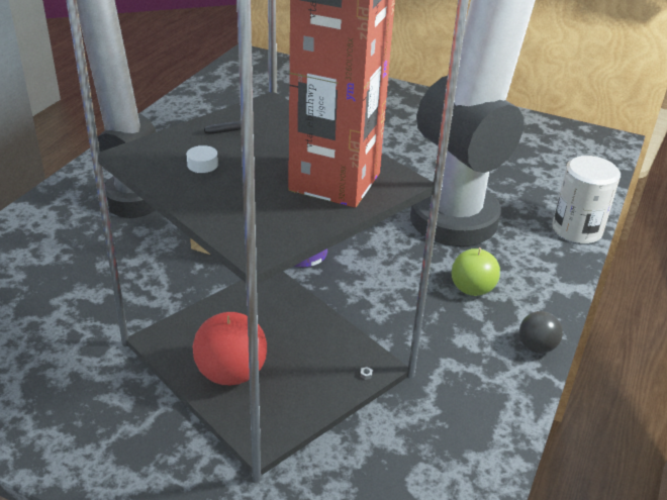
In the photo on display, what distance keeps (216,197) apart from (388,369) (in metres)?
0.322

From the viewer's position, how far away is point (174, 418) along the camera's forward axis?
2.974ft

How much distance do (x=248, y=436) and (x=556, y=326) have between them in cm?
39.2

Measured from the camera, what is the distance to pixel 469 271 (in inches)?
41.85

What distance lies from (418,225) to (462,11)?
1.724 feet

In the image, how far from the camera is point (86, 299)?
1.060 metres

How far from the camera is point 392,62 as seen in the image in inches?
65.19

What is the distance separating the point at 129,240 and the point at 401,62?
2.434 ft

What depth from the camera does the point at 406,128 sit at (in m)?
1.461

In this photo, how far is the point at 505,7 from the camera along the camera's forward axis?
3.318 feet

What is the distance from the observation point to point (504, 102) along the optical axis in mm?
1079

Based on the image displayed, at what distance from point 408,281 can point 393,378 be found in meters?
0.196

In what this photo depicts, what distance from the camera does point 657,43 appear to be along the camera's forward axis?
142.3 cm

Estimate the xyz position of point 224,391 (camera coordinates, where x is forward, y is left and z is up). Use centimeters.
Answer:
(92.8, 12.4, -16.2)

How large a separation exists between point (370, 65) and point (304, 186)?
0.461 ft

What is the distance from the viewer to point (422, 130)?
1152 millimetres

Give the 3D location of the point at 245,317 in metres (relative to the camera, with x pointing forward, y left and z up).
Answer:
(0.922, 0.100, -0.077)

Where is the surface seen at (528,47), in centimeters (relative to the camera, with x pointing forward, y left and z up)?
(152.3, -36.1, 37.5)
